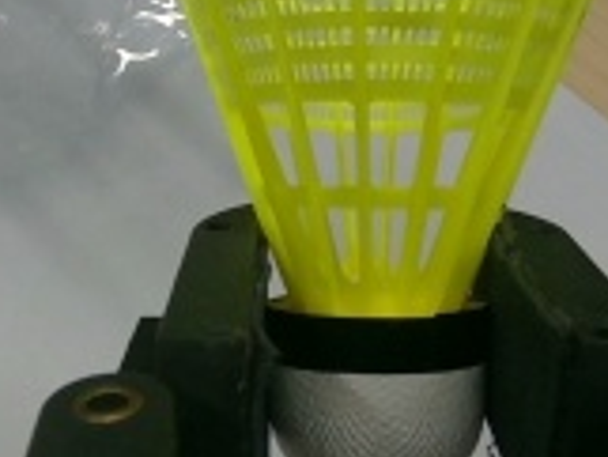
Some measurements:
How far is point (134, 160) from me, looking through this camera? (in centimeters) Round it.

31 cm.

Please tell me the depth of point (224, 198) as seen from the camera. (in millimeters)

310 mm.

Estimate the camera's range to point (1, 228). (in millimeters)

293 mm.

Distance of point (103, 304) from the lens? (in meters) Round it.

0.28 m.

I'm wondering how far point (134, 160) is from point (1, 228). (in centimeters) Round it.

5 cm.

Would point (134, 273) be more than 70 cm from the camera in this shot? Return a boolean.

False

